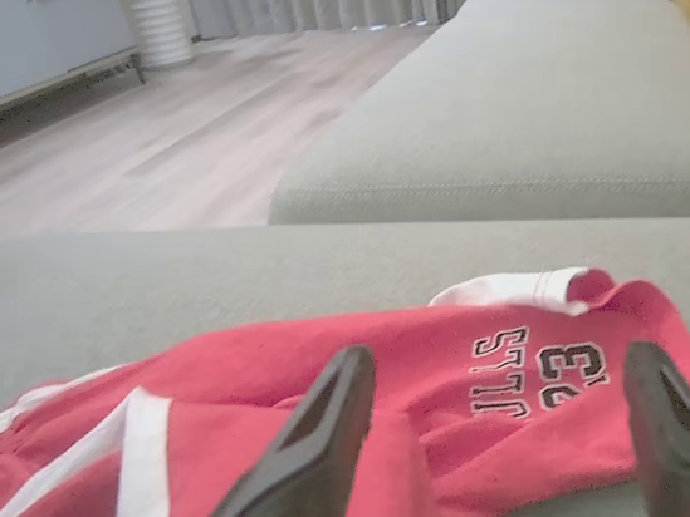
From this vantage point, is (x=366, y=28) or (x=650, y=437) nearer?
(x=650, y=437)

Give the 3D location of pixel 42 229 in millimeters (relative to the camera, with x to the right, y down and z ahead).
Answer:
(-748, -67, 1777)

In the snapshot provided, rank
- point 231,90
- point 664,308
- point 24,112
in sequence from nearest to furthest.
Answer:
1. point 664,308
2. point 231,90
3. point 24,112

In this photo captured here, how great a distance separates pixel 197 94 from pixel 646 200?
2.586 metres

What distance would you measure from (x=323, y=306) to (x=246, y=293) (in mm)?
66

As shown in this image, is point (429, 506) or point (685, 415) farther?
point (429, 506)

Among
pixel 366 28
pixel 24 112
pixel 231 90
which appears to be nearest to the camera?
pixel 231 90

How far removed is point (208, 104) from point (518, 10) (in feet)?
5.323

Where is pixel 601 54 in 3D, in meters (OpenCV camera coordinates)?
(0.379, -0.309, 0.894)

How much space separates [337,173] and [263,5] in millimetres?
3684

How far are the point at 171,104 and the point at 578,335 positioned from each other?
2735mm

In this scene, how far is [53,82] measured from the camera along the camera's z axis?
2.832m

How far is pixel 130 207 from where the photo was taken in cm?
178.0

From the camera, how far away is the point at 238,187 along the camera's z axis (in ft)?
5.827

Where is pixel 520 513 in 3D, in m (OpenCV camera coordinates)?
(0.064, 0.095, 0.216)

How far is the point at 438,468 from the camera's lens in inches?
8.79

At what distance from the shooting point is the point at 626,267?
0.344 meters

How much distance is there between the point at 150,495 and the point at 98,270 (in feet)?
1.120

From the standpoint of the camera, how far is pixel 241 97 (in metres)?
2.738

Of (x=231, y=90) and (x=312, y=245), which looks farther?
(x=231, y=90)

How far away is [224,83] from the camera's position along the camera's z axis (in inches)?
118.97

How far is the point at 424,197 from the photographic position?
647 millimetres

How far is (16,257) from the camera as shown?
578 mm
